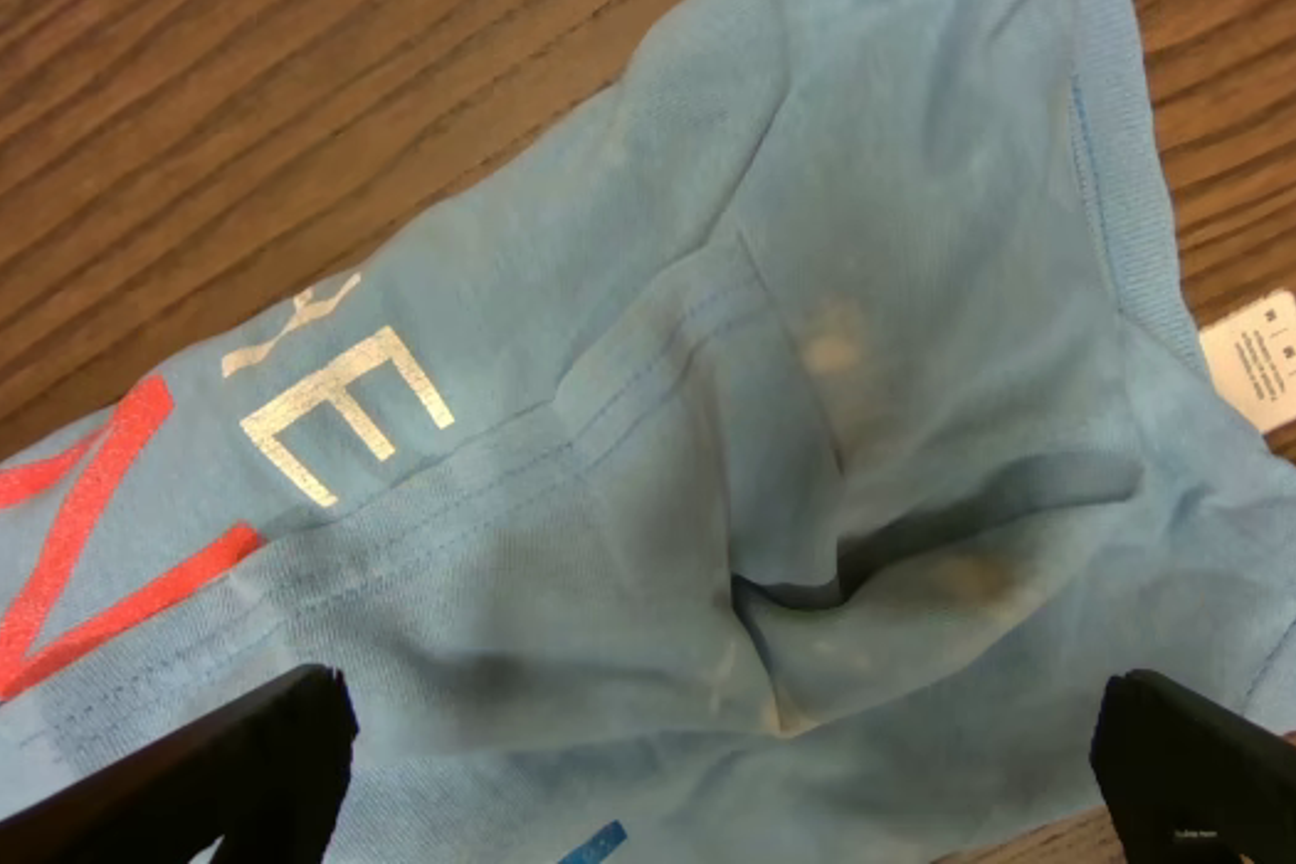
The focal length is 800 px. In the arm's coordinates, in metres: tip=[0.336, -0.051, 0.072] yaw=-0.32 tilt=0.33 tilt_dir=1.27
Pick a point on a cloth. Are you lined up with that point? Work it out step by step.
Cloth: at (726, 480)
Where the gripper would land: (726, 563)
Gap right in the image ≈ 0.000 m
Gap up in the image ≈ 0.016 m
Image right, in the arm's axes = (cos(yaw), sin(yaw)) = (cos(-0.32), sin(-0.32)) = (0.949, -0.315)
Image up, in the arm's axes = (-sin(yaw), cos(yaw)) = (0.315, 0.949)
Move = gap right × image right + gap up × image up = 0.000 × (0.949, -0.315) + 0.016 × (0.315, 0.949) = (0.005, 0.015) m
Target = tip + move = (0.336, -0.051) + (0.005, 0.015) = (0.341, -0.036) m
Length of the move = √(0.005² + 0.015²) = 0.016 m
Lined up (within 0.02 m)? 0.016 < 0.02, so yes
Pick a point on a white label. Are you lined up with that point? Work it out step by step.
White label: at (1260, 344)
Where the gripper would land: (726, 563)
Gap right in the image ≈ 0.113 m
Gap up in the image ≈ 0.043 m
Image right, in the arm's axes = (cos(yaw), sin(yaw)) = (cos(-0.32), sin(-0.32)) = (0.949, -0.315)
Image up, in the arm's axes = (-sin(yaw), cos(yaw)) = (0.315, 0.949)
Move = gap right × image right + gap up × image up = 0.113 × (0.949, -0.315) + 0.043 × (0.315, 0.949) = (0.121, 0.005) m
Target = tip + move = (0.336, -0.051) + (0.121, 0.005) = (0.457, -0.046) m
Length of the move = √(0.121² + 0.005²) = 0.121 m
Lined up (within 0.02 m)? 0.121 ≥ 0.02, so no
